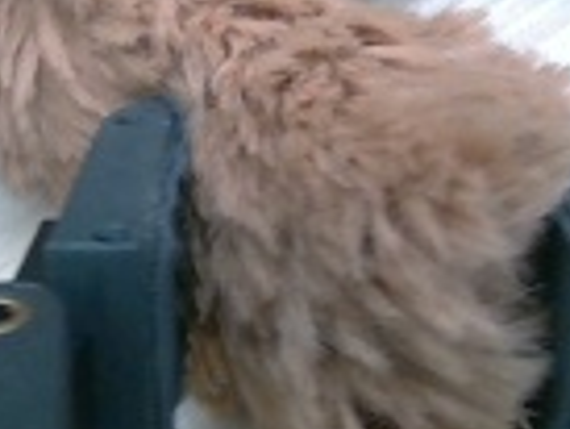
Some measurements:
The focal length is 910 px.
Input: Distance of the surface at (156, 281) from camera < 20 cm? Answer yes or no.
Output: Yes
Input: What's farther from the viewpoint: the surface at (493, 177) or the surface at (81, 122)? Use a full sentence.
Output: Depth comparison of the surface at (493, 177) and the surface at (81, 122): the farther is the surface at (81, 122).
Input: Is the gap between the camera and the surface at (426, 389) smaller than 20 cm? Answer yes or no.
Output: Yes
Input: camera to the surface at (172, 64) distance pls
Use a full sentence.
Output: The camera is separated from the surface at (172, 64) by 10 cm.
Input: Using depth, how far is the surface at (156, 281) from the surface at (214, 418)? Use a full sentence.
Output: The direct distance between the surface at (156, 281) and the surface at (214, 418) works out to 3 cm.
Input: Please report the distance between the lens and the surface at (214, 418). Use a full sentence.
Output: In this image, the depth of the surface at (214, 418) is roughly 10 cm.
